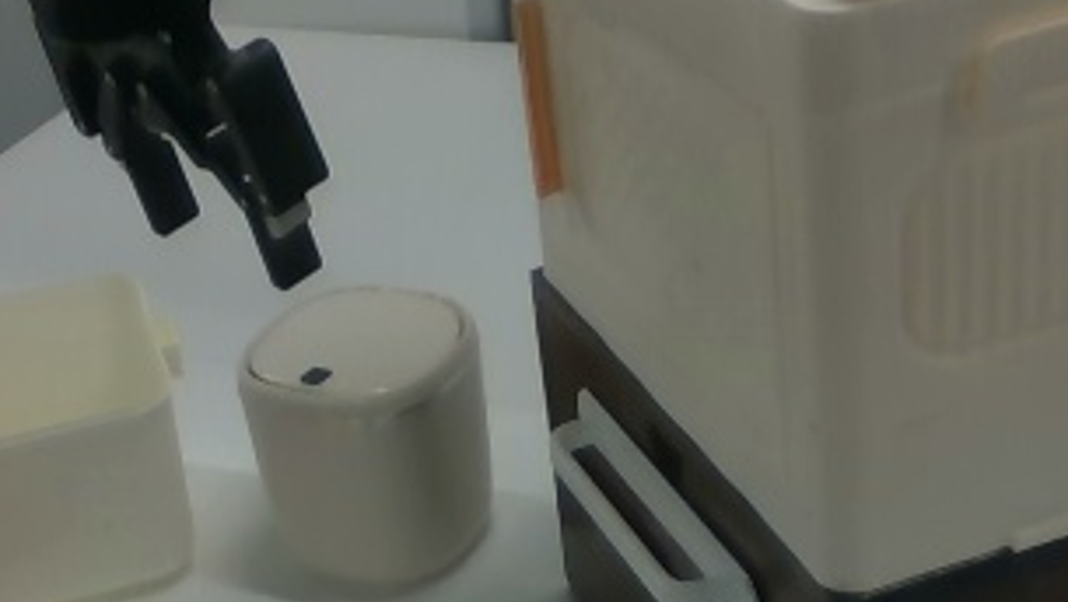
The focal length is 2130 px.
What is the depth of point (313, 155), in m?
0.797
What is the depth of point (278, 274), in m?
0.835
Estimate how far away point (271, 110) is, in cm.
78.2
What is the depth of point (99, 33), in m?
0.781
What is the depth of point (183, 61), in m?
0.790
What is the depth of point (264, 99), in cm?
78.1
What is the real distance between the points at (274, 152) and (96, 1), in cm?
8.9
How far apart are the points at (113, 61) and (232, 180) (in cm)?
7.1
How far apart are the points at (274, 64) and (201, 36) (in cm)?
3.4
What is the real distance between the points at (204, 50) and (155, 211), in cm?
11.8
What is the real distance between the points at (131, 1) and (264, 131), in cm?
6.7
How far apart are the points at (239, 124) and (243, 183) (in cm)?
3.4
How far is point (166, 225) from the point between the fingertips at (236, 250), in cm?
4.4
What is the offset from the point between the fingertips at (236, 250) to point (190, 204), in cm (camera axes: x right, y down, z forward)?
-2.2, -2.3, 3.1
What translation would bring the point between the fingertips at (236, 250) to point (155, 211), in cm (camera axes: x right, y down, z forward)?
-3.6, -1.9, 2.1
